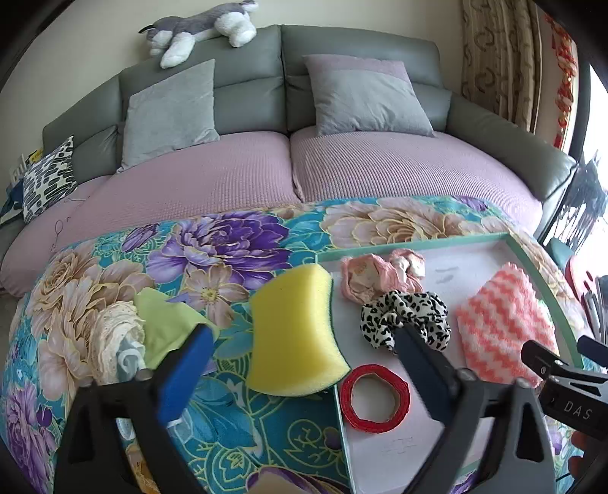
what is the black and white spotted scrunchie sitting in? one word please tray
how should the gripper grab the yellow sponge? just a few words squeeze gently across its narrow middle
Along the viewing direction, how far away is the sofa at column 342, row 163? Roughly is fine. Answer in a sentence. The camera is 46 cm from the sofa at column 342, row 163.
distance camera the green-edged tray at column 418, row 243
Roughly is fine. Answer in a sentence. It's about 23 cm away.
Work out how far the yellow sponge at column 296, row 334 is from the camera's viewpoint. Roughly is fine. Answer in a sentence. I'd say 15 cm.
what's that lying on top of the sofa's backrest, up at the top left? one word plushie
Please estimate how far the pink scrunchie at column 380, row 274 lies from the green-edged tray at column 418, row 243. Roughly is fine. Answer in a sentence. They're about 8 cm apart.
